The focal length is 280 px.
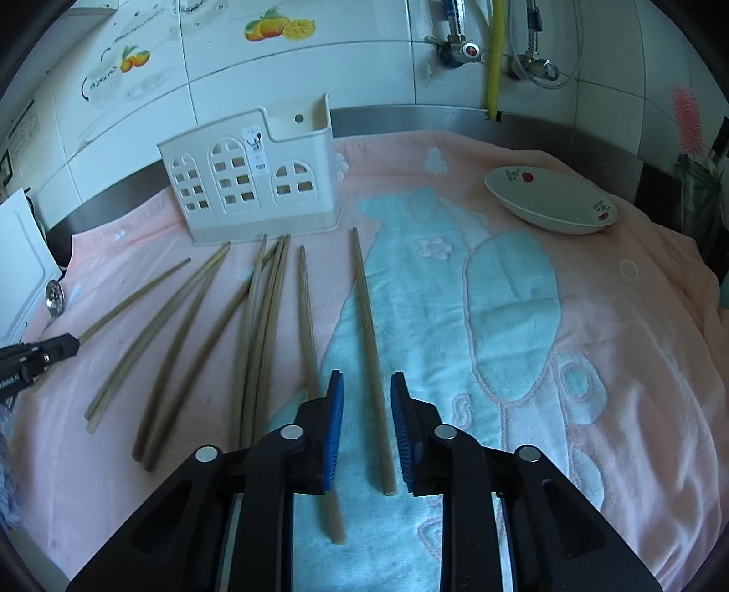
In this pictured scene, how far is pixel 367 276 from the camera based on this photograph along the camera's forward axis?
22.6cm

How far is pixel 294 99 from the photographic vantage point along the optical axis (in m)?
0.231

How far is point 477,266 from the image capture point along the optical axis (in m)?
0.224

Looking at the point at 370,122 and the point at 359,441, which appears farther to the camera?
the point at 370,122

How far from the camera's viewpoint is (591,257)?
217 mm

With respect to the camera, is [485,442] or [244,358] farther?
[244,358]

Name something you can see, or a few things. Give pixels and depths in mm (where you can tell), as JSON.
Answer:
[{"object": "pink towel", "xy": [638, 364]}, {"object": "white dish", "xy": [549, 201], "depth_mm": 301}, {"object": "tiled wall", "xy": [364, 58]}]

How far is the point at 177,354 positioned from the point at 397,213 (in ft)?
0.866

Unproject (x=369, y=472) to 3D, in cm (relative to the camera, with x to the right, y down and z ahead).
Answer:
(0.3, 7.9, 12.0)

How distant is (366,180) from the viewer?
1.219ft

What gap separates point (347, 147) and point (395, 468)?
1.232 ft

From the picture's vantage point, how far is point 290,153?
22.4 cm

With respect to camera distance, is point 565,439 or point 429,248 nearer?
point 565,439

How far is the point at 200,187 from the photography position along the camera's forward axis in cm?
24.5

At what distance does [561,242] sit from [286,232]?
0.973ft

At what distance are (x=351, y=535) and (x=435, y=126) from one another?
0.450 meters

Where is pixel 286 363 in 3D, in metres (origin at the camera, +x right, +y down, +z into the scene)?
(-0.049, 0.034, 0.171)

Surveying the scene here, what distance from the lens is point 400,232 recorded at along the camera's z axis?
27.4 centimetres
